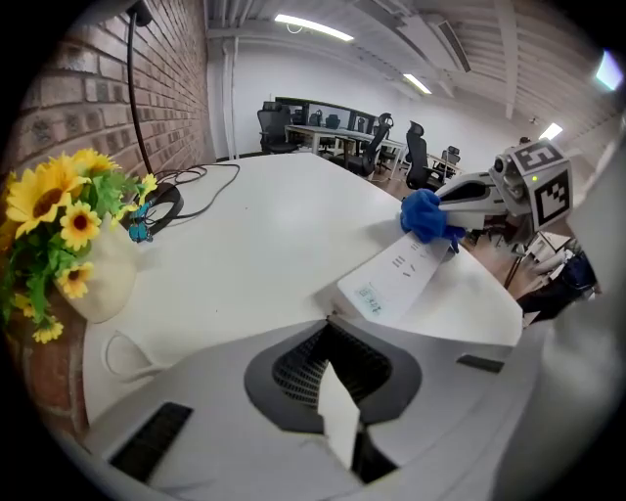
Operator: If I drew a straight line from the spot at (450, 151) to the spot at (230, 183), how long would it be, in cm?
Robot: 448.9 centimeters
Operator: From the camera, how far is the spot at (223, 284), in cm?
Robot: Depth: 12.7 centimeters.
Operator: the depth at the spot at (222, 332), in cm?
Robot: The spot at (222, 332) sits about 9.8 centimeters away.
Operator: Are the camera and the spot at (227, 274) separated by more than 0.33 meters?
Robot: no
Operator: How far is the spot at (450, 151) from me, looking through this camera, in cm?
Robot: 255.7 centimeters, roughly.
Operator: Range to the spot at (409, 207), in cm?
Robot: About 18.2 centimeters from the camera.
